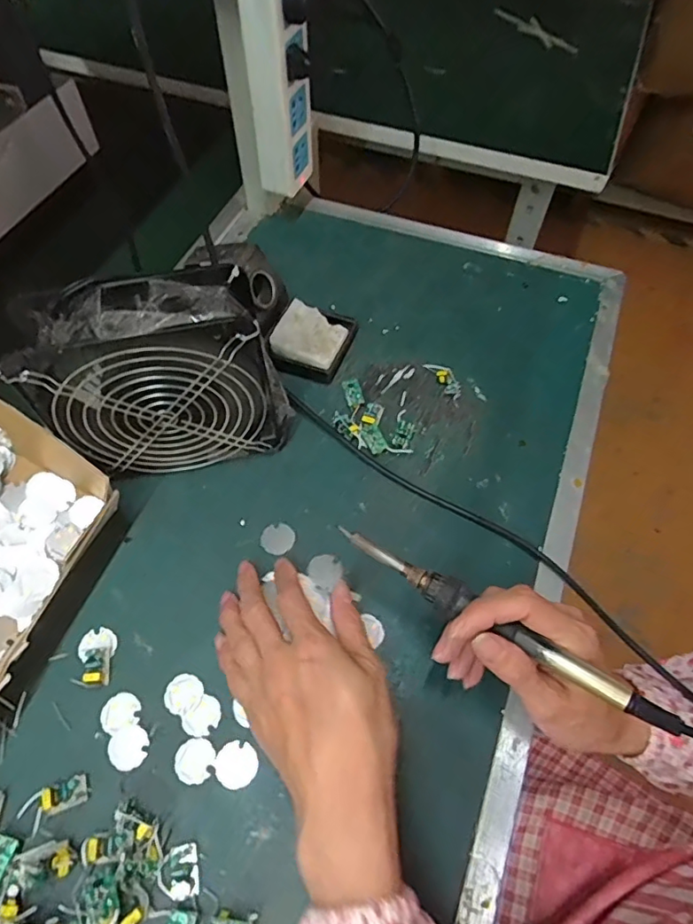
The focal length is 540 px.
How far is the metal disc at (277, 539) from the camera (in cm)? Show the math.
Opposite edges: (259, 539), (296, 539)
Actual size ~ 2.7 cm
Size in the image = 296 - 259 = 37 px
Depth = focal length * actual size / size in the image = 540 * 2.7 / 37 = 39.4 cm
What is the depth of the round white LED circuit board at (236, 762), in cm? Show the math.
Opposite edges: (236, 740), (236, 790)
Actual size ~ 3.1 cm
Size in the image = 790 - 740 = 50 px
Depth = focal length * actual size / size in the image = 540 * 3.1 / 50 = 33.5 cm
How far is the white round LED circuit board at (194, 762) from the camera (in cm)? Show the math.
Opposite edges: (194, 738), (194, 785)
Actual size ~ 2.9 cm
Size in the image = 785 - 738 = 47 px
Depth = focal length * actual size / size in the image = 540 * 2.9 / 47 = 33.3 cm
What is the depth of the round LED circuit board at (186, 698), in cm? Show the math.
Opposite edges: (198, 678), (168, 711)
Actual size ~ 2.9 cm
Size in the image = sqrt((198 - 168)**2 + (711 - 678)**2) = 45 px
Depth = focal length * actual size / size in the image = 540 * 2.9 / 45 = 34.8 cm
